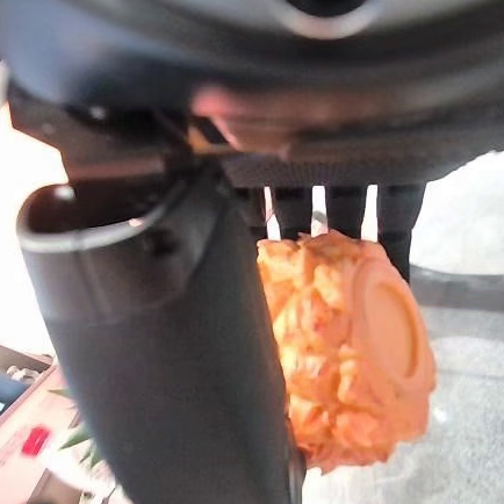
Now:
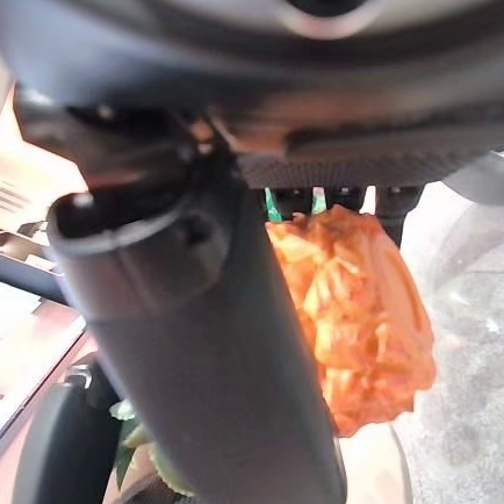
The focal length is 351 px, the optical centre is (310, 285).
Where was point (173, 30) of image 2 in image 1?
on the gripper
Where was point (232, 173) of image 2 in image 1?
on the gripper
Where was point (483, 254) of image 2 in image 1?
hidden
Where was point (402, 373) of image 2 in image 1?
moved
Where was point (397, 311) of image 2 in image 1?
moved
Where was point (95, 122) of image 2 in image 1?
on the gripper
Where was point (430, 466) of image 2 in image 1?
out of view
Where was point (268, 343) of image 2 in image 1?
on the gripper
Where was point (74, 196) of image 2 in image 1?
on the gripper
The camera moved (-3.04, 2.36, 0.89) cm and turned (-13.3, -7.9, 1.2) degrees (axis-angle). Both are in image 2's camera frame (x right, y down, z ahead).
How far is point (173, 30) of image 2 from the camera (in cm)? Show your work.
Match in image 1: it moves with the camera, so can't triangulate
Estimated depth ≈ 3.9 cm
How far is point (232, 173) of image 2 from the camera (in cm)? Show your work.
Match in image 1: it moves with the camera, so can't triangulate
Estimated depth ≈ 5.4 cm
